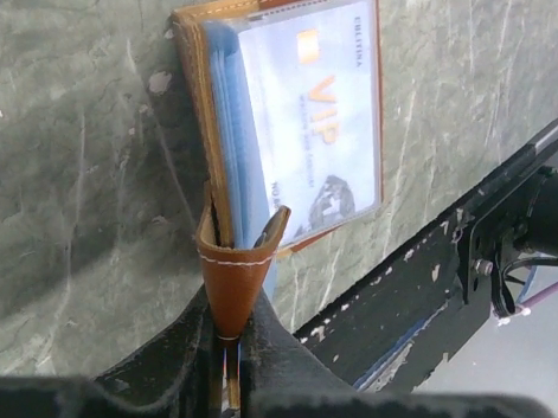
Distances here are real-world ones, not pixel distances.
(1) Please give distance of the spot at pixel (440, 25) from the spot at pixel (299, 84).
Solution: 127 millimetres
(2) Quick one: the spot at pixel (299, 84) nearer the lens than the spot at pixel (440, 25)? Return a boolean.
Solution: True
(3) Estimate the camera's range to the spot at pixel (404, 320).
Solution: 325 millimetres
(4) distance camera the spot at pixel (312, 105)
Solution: 192 millimetres
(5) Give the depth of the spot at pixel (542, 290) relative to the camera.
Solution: 495 millimetres
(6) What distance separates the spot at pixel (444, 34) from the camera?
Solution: 279 millimetres
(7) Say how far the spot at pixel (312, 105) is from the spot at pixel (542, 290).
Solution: 403 millimetres
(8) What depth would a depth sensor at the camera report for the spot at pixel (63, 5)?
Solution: 140 millimetres
